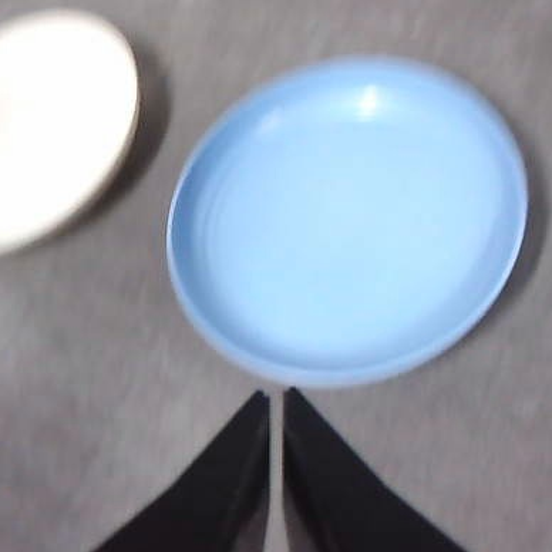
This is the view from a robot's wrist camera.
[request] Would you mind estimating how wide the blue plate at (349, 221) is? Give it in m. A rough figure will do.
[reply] 0.20 meters
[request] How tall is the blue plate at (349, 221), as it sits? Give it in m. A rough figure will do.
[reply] 0.02 meters
